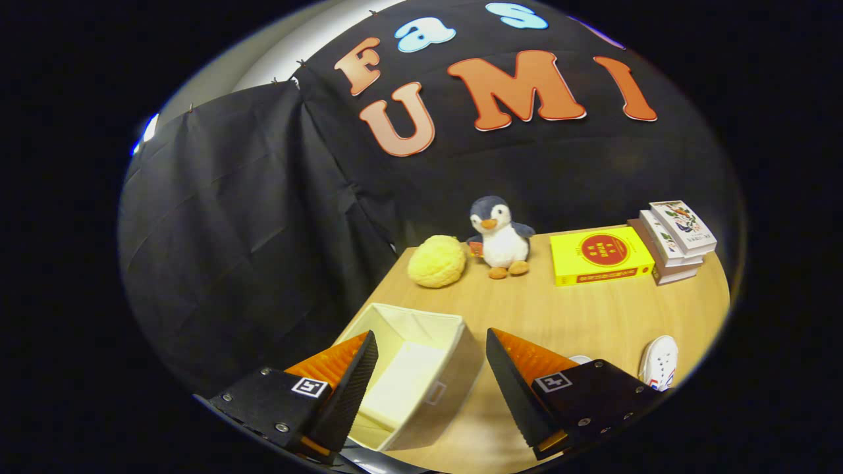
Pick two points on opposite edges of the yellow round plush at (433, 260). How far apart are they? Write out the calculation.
True size ≈ 13.8 cm
Endpoints: (412, 256), (463, 266)
Size in pixels = √((463 − 412)² + (266 − 256)²) = 52 px
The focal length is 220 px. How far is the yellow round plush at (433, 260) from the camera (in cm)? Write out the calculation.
Depth = focal length × true size / size in pixels = 220 × 13.8 / 52 = 58.4 cm
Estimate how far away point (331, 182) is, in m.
0.936
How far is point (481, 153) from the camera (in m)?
0.636
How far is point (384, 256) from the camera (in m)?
1.096
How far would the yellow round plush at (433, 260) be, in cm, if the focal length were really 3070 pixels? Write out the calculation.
Depth = focal length × true size / size in pixels = 3070 × 13.8 / 52 = 814.7 cm
